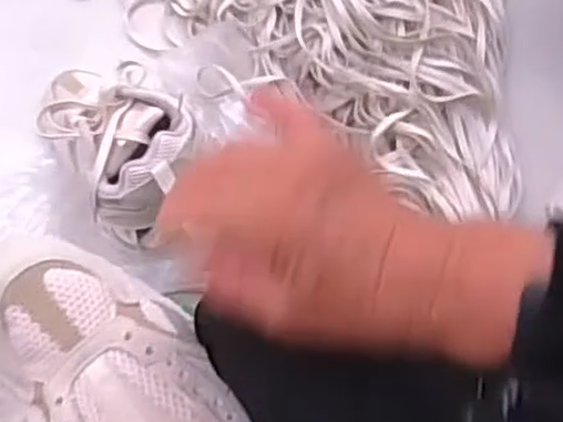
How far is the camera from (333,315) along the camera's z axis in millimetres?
279

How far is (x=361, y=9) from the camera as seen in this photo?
28.65 inches

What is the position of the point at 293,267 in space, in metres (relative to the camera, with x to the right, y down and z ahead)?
(0.004, 0.020, 0.273)

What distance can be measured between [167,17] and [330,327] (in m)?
0.60

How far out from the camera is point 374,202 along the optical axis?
0.28 m

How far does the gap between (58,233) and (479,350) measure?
551 millimetres

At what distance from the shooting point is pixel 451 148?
0.75 meters

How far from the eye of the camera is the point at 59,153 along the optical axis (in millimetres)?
765

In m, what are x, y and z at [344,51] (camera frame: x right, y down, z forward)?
(0.063, -0.161, 0.734)

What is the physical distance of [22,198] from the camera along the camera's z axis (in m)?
0.72

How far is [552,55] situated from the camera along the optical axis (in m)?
0.84

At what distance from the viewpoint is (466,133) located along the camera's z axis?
75.5 cm

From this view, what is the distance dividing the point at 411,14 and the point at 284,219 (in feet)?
1.69

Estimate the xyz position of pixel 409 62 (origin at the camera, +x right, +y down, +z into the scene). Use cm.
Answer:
(13.0, -15.1, 74.3)

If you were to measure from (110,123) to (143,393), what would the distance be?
0.34 meters

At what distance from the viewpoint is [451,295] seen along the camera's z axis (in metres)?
0.27

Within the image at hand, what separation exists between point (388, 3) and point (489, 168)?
0.639 feet
